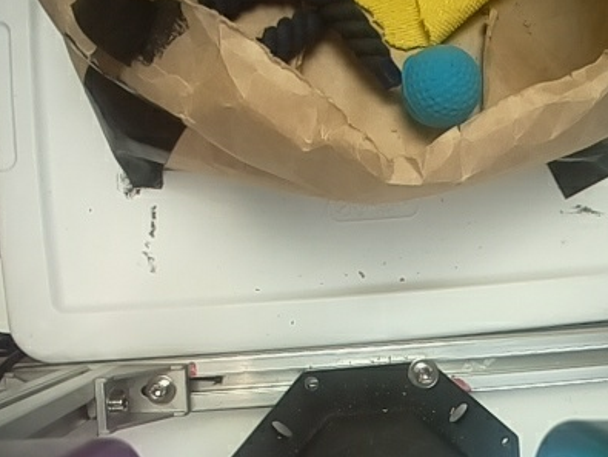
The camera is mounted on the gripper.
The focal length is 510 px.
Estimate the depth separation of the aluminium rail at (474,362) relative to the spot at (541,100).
The aluminium rail at (474,362) is 11.5 cm farther back.
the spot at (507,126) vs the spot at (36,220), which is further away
Probably the spot at (36,220).
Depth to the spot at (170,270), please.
Looks like 28.4 cm.
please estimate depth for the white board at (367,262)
28.0 cm.
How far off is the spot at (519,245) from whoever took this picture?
The spot at (519,245) sits about 27.6 cm away.
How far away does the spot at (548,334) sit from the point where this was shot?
Close to 27.0 cm.
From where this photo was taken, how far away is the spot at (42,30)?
About 30.1 cm from the camera.
